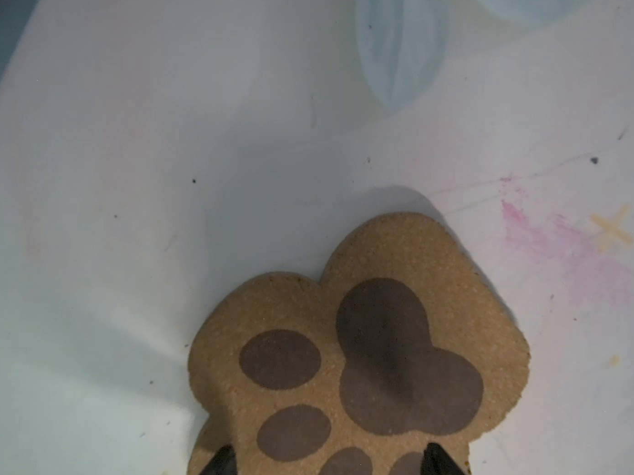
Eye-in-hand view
The along-axis distance from the fingertips to the tan paw coaster at (356, 361) works out to 0.8 inches.
With respect to the gripper tips, the lateral displacement of the tan paw coaster at (356, 361) is 0.4 inches right.
On the wrist cam picture, the tan paw coaster at (356, 361) is away from where the fingers aim, vertically, by 0.5 inches up.
